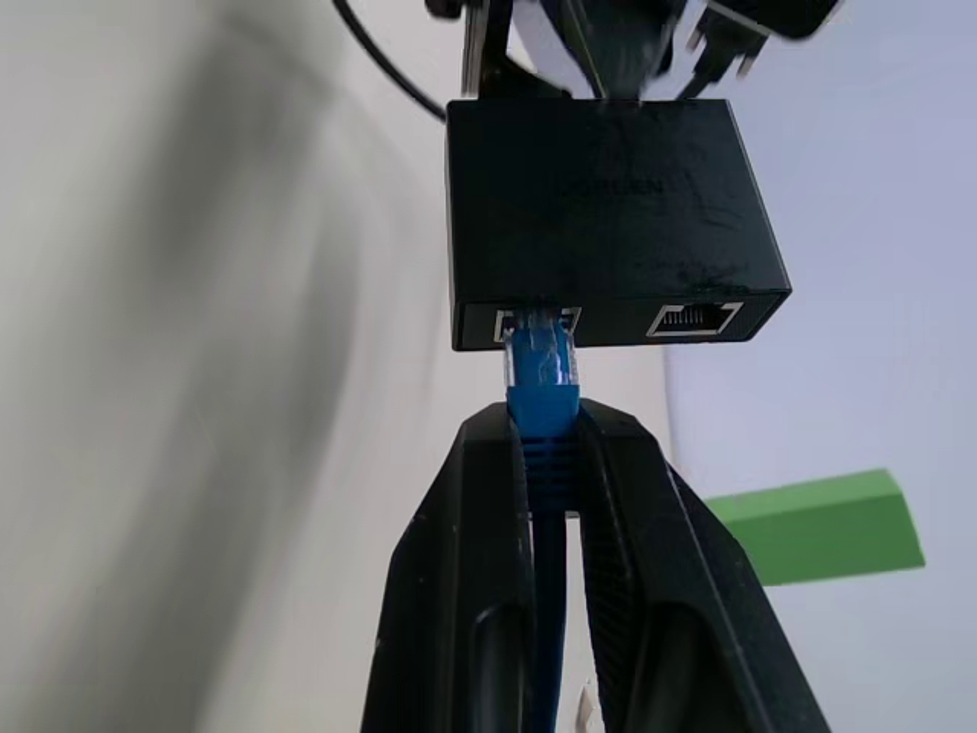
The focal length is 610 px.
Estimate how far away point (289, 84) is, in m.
0.23
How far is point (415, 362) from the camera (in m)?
0.27
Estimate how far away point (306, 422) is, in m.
0.20
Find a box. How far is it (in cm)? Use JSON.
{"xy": [611, 200], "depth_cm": 11.2}
